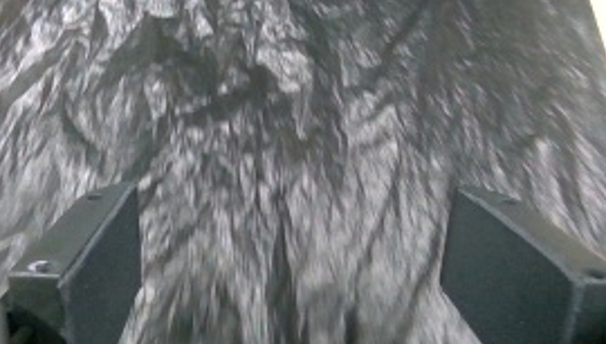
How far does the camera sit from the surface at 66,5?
6.8 inches.
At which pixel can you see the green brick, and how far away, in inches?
I'd need a view that shows the green brick, and this one doesn't.
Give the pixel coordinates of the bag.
274,77
